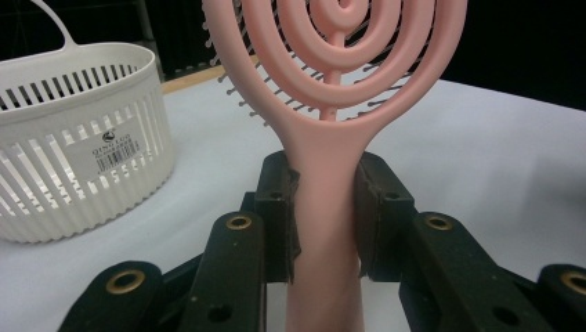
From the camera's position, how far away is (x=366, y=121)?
9.0 centimetres

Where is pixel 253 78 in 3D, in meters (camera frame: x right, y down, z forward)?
(-0.010, -0.023, 0.080)

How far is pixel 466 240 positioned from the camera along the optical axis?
2.58 inches

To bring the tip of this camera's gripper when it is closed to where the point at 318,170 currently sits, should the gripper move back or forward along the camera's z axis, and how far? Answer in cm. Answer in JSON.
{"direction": "back", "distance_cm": 2.0}

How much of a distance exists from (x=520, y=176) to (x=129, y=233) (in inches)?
13.52

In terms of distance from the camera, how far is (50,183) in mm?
183

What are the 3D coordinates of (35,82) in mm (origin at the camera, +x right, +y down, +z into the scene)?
(-208, -67, 240)

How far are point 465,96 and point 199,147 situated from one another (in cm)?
38.1

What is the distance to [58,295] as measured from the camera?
17.9cm

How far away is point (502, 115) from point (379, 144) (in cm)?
19.4

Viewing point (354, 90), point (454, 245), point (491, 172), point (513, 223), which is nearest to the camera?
point (454, 245)

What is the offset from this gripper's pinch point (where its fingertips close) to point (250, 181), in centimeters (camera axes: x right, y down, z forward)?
(-4.7, 0.8, 15.7)

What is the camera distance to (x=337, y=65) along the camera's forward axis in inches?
3.34

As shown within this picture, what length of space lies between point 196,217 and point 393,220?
18.8cm

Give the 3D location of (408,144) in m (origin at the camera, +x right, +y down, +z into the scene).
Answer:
(0.126, -0.023, 0.323)

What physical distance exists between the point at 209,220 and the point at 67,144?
0.342ft

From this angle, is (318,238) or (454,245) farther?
(318,238)

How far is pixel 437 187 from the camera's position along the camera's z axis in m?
0.266

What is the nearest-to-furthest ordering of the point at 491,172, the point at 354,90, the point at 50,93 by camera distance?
the point at 354,90 < the point at 50,93 < the point at 491,172

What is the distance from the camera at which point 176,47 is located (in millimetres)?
2043

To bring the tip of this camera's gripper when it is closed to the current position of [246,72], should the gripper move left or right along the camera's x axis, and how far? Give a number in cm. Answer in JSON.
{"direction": "left", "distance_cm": 2.3}

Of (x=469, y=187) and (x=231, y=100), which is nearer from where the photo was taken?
(x=469, y=187)

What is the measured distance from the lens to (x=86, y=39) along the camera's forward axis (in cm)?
153.2

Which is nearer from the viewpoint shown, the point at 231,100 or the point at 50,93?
the point at 50,93

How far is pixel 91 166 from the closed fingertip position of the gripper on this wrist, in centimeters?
16.5

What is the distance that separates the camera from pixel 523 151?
316 millimetres

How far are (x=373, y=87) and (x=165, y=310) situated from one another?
2.97 inches
